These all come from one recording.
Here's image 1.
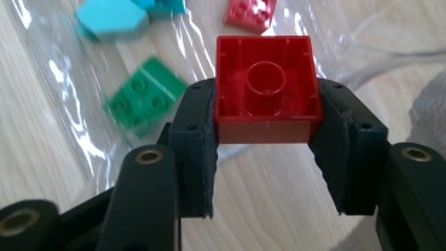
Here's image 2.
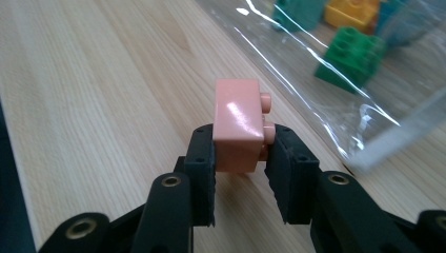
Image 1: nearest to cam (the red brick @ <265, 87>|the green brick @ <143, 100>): the red brick
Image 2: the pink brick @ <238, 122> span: 1.5 inches
